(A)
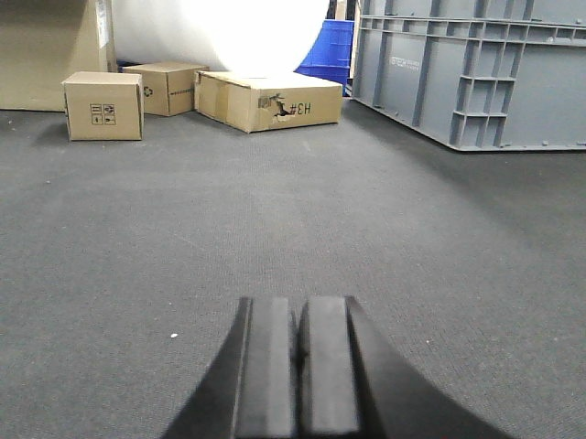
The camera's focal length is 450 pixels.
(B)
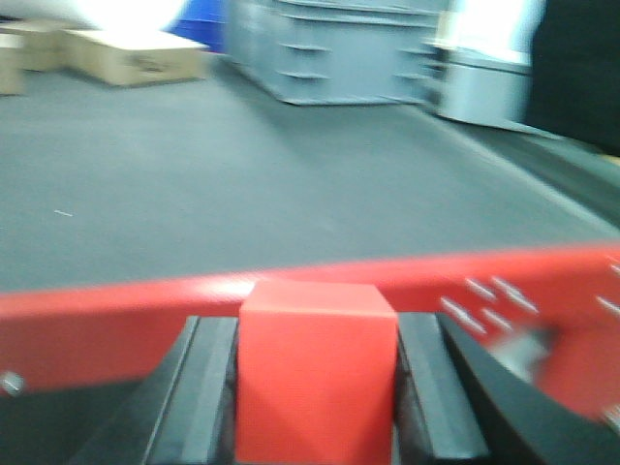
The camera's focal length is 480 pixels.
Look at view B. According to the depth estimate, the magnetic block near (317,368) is 0.10 meters from the camera.
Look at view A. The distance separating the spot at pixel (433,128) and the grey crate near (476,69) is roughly 0.15 meters.
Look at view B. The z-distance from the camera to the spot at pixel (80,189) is 0.68 meters.
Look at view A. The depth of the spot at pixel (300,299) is 0.39 meters.
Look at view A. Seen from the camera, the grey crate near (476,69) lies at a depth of 0.80 meters.
